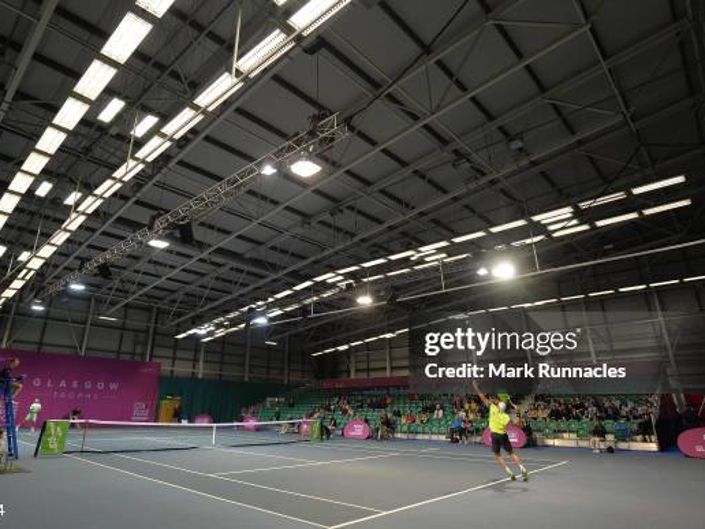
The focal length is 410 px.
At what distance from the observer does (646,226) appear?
66.2 ft

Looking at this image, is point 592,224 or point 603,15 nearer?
point 603,15

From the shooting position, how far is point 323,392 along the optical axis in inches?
1409

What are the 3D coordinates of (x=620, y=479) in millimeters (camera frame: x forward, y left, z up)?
(9293, -5857, -4697)

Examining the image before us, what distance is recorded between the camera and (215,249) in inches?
796

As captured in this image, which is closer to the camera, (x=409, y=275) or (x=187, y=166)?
(x=187, y=166)

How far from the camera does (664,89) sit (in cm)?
1159

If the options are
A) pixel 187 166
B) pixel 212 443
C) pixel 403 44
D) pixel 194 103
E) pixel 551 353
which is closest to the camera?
pixel 194 103

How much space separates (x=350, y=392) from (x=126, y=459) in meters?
25.1

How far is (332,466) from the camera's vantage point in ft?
35.5

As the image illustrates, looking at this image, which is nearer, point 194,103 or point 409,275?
point 194,103

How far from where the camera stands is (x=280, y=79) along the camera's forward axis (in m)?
10.7

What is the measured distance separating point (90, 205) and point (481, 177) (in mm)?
13193

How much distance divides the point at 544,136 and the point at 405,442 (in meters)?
15.0

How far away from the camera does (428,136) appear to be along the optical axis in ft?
43.1

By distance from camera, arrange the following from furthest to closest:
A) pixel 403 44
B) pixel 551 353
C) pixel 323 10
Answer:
pixel 551 353, pixel 403 44, pixel 323 10

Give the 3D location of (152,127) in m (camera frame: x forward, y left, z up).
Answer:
(11.66, 5.82, 3.97)

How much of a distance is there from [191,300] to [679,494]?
28994 mm

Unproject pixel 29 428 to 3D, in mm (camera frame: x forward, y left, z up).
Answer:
(22275, 18198, -9225)

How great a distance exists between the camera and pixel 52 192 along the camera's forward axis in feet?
50.0

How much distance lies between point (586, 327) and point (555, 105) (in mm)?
20365

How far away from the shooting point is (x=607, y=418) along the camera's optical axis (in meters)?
18.2

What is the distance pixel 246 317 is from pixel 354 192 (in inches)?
689
